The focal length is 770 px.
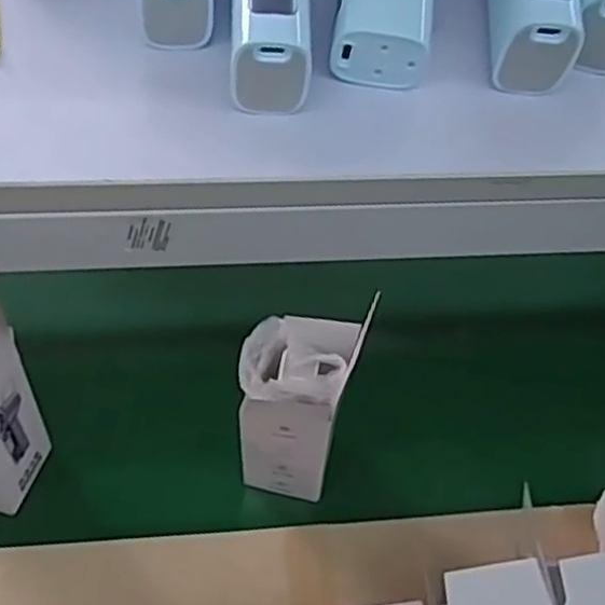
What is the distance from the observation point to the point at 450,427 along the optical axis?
1012 millimetres

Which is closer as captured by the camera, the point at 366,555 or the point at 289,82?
the point at 289,82

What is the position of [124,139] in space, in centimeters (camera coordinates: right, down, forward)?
(-7.3, -6.6, 31.2)

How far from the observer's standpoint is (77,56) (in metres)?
0.33

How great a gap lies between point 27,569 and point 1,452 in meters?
0.11

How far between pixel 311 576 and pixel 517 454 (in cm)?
37.7

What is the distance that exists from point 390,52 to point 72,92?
134 mm

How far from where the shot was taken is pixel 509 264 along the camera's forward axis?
0.95 metres

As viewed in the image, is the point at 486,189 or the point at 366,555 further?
the point at 366,555

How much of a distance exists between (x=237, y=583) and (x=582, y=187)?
1.577 feet

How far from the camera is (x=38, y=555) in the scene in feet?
2.17

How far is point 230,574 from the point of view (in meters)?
0.67

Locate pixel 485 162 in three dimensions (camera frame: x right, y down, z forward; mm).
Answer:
(75, -58, 321)

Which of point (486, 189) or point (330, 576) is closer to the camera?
point (486, 189)

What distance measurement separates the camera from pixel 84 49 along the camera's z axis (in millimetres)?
336

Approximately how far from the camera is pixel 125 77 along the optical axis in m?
0.33

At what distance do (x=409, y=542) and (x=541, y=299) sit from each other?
38.3 centimetres

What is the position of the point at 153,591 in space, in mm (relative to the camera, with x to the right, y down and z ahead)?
(-127, 246, 656)

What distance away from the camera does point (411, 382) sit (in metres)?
1.04

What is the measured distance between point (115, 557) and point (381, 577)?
231mm

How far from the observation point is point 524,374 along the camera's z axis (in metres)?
0.94
